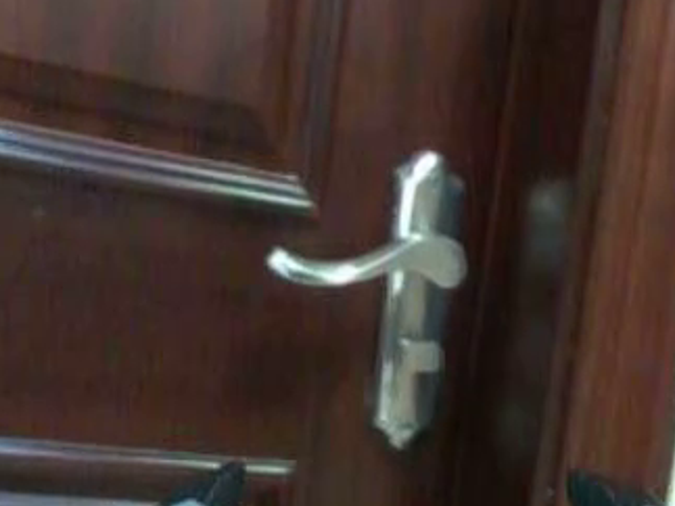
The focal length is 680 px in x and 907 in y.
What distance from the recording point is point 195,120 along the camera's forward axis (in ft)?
1.323

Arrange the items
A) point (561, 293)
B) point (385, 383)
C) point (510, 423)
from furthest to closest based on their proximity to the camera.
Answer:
point (385, 383) → point (510, 423) → point (561, 293)

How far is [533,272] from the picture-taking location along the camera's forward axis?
0.392 m

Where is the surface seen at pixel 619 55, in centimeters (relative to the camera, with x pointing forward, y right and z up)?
(34.4, 14.8, 7.7)

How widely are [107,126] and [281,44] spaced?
4.18 inches

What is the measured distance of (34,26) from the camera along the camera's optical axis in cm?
38.0

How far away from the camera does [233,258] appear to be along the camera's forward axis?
1.358 ft

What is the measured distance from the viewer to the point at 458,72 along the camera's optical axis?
43.1 cm

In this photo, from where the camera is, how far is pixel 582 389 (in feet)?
1.163

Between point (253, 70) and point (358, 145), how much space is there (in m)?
0.072

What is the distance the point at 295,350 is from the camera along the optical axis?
42.8 cm

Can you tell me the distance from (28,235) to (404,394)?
0.233 m

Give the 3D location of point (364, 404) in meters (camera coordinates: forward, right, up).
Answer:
(0.441, 0.019, -0.074)

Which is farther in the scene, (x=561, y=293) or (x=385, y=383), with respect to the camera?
(x=385, y=383)

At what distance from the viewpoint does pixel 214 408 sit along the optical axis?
1.383 ft

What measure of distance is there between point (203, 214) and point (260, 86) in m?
0.066

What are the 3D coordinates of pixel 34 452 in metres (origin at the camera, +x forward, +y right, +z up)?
(0.402, -0.175, -0.087)

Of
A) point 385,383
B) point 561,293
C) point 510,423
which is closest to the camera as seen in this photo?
point 561,293

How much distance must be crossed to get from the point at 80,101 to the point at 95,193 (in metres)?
0.039

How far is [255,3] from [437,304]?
0.576ft

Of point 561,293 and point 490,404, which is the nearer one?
point 561,293

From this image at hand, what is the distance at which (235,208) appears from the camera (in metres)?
0.411

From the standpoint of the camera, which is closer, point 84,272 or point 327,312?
point 84,272
